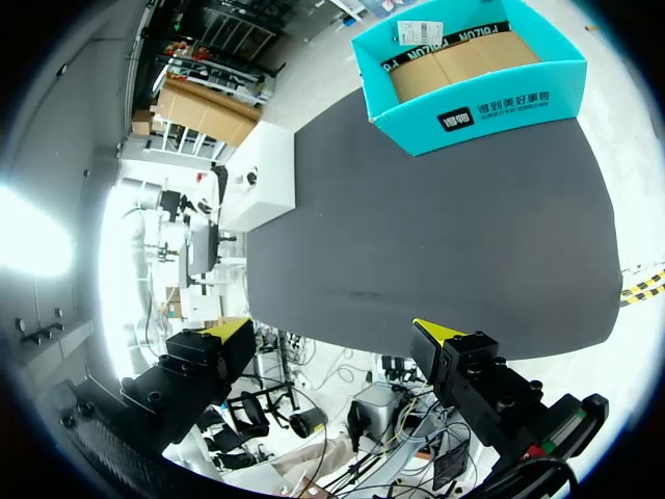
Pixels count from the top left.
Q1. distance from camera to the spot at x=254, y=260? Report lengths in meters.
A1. The depth is 0.884m.

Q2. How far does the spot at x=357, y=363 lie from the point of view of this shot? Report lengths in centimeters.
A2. Estimated at 140.2cm.

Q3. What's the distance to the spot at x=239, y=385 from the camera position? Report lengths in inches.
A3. Estimated at 80.1in.

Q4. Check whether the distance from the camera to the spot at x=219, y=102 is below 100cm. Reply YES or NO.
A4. NO

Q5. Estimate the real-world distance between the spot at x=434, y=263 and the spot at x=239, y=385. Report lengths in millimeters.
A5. It comes to 2652mm.

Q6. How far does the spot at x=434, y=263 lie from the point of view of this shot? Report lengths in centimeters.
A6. Close to 37.9cm.

